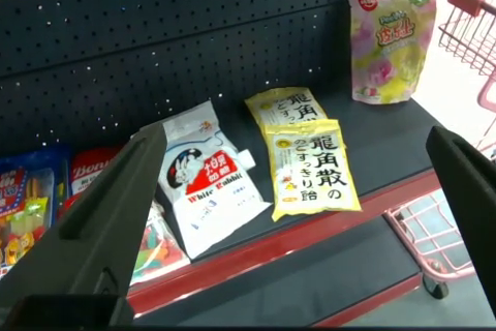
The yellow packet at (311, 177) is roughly 124 mm across.
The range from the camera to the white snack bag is 495 mm.
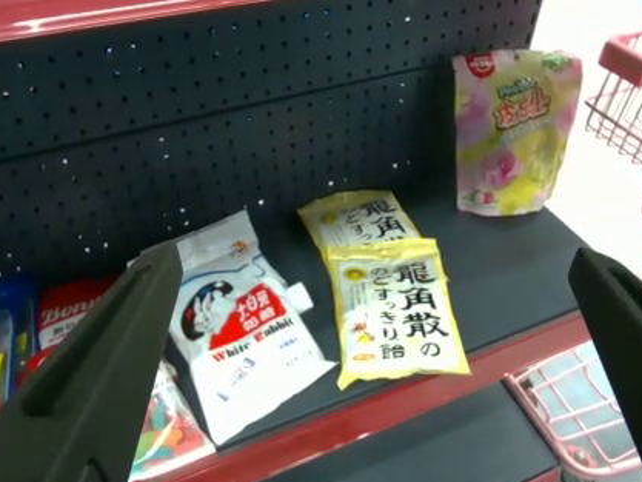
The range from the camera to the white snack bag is 494 mm.
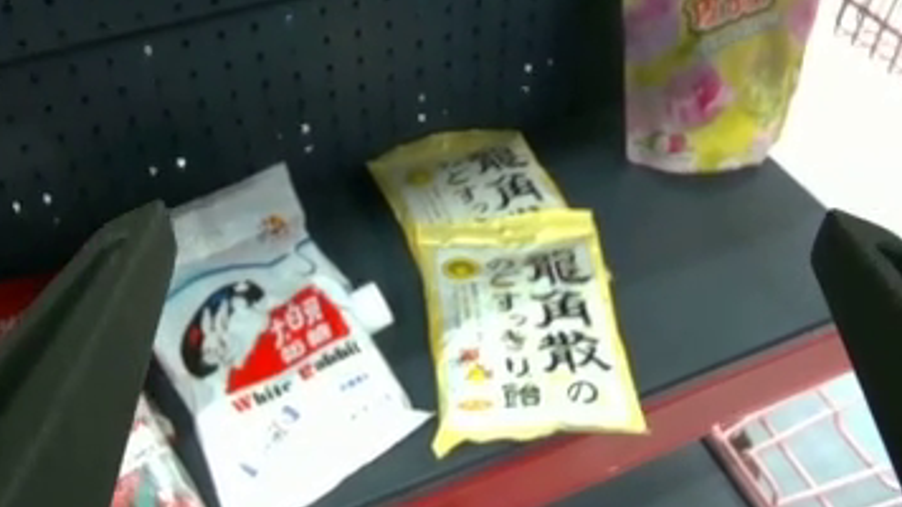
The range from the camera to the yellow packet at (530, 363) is 529 mm.
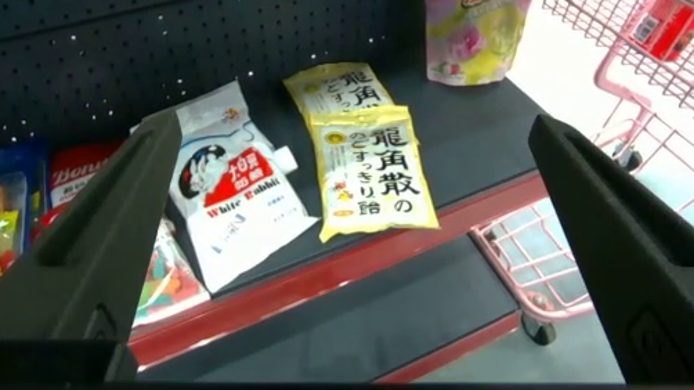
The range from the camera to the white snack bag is 492 mm.
